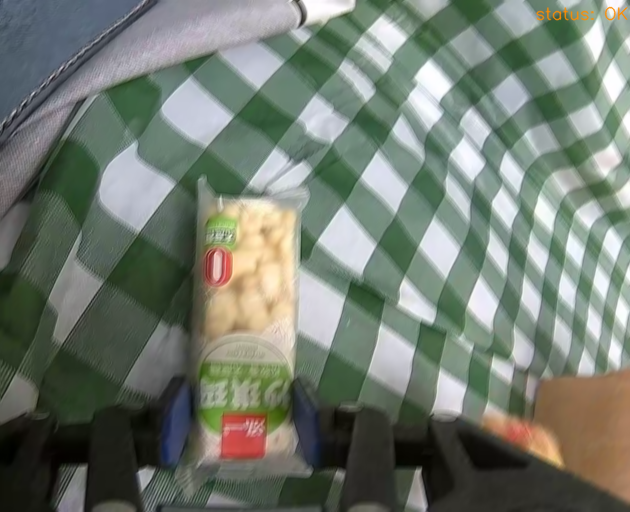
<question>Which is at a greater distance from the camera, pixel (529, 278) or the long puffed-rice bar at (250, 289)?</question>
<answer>pixel (529, 278)</answer>
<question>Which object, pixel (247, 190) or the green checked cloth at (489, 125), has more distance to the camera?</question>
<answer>green checked cloth at (489, 125)</answer>
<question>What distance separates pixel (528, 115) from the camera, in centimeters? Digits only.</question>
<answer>38.5</answer>
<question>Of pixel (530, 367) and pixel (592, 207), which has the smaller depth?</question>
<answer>pixel (530, 367)</answer>
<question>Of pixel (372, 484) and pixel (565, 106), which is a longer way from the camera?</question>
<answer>pixel (565, 106)</answer>
